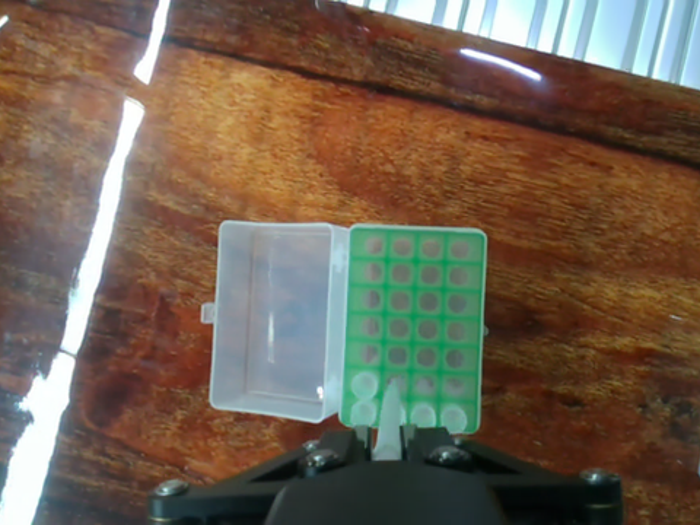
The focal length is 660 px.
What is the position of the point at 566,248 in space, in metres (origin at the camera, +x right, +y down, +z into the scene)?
(0.177, -0.011, 0.527)

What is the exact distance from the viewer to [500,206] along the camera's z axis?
53.2 cm

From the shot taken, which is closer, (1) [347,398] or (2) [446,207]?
(1) [347,398]

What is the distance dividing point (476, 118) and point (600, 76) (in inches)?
4.19

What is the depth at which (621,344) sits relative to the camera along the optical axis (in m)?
0.523

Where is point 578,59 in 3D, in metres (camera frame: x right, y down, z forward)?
(0.187, -0.167, 0.528)

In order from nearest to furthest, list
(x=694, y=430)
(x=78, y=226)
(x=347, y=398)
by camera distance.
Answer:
(x=347, y=398)
(x=694, y=430)
(x=78, y=226)

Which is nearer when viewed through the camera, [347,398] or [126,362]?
[347,398]

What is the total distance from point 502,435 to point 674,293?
181 mm

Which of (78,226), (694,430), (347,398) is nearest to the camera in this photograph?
(347,398)

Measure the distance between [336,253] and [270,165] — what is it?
0.525ft

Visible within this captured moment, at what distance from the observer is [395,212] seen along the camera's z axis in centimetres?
53.9

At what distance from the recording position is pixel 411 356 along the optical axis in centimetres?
40.1

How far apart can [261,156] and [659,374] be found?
37.0 centimetres

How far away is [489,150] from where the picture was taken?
20.97 inches

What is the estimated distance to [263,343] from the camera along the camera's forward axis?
503 mm

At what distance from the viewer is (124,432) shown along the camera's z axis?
557 millimetres

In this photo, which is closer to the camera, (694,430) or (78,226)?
(694,430)

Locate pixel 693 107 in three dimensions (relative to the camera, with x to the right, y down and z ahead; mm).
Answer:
(279, -126, 519)

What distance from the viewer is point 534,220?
1.737 ft

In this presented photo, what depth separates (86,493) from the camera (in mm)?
559

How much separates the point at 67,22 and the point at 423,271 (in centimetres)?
38.0

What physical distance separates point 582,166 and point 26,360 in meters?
0.482
